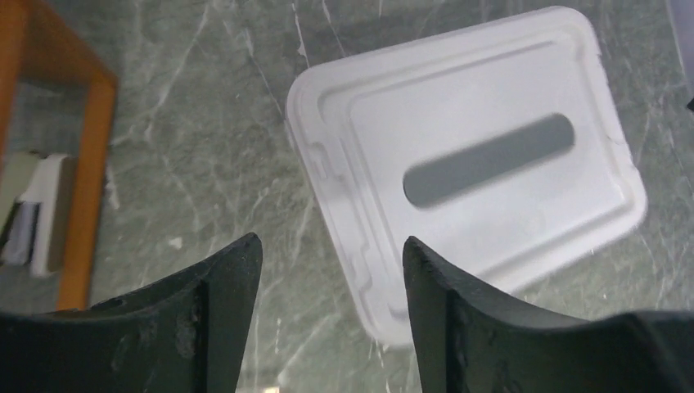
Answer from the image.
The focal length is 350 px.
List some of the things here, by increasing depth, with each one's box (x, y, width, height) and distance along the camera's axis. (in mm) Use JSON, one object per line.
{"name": "orange wooden box", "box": [0, 0, 117, 309], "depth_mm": 245}
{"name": "white plastic tray", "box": [286, 7, 361, 339], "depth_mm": 252}

